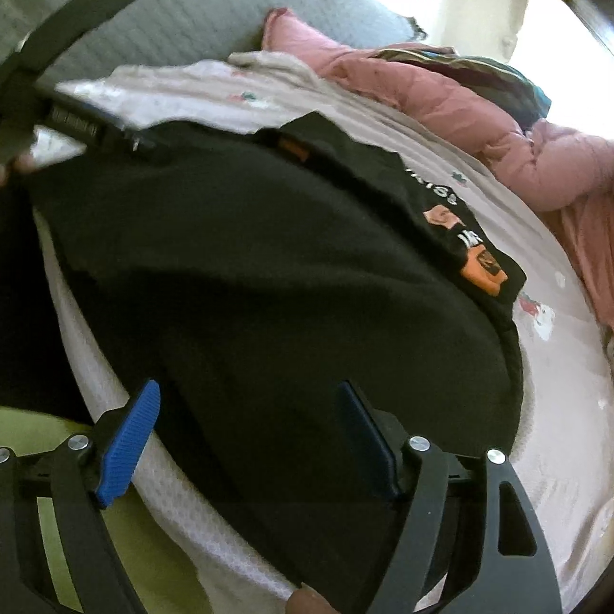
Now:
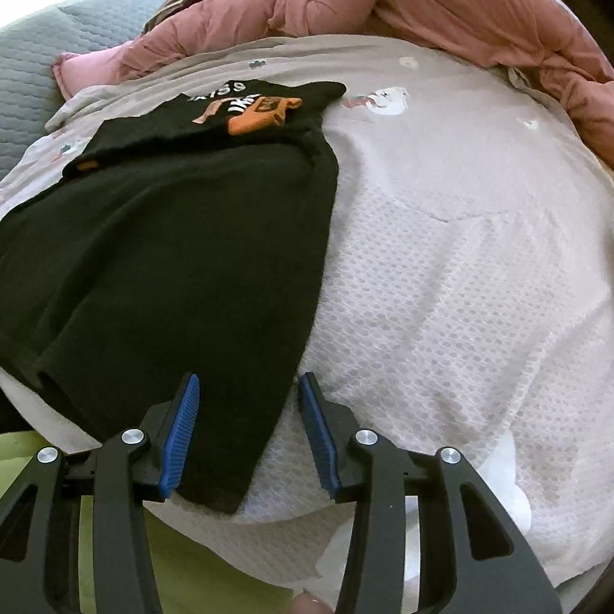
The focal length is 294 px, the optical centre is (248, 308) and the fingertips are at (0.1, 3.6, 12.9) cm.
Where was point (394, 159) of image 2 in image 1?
[540, 399]
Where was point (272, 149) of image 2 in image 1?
[486, 324]
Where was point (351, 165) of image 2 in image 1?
[525, 395]
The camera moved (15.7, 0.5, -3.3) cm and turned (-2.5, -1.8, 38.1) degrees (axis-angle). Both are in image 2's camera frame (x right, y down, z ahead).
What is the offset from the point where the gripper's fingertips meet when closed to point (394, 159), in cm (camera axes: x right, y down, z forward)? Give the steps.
In image 1: (540, 399)
Lens distortion: too large to triangulate
Depth ~ 18.3 cm
Right of the camera ~ 11.1 cm
Down from the camera ~ -11.4 cm
From the fingertips = (right, down, depth) - fingertips = (11.1, -11.4, 18.3) - (0.1, 3.6, 12.9) = (11.0, -15.0, 5.4) cm
If I closed now, would that point be between the fingertips? no
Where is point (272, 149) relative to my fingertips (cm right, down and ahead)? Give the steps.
In image 1: (486, 324)
Lens distortion: too large to triangulate
Depth ~ 22.2 cm
Right of the camera ~ 2.0 cm
Down from the camera ~ -13.5 cm
From the fingertips = (right, down, depth) - fingertips = (2.0, -13.5, 22.2) - (0.1, 3.6, 12.9) = (1.9, -17.1, 9.3) cm
If I closed now, would that point be between the fingertips? no
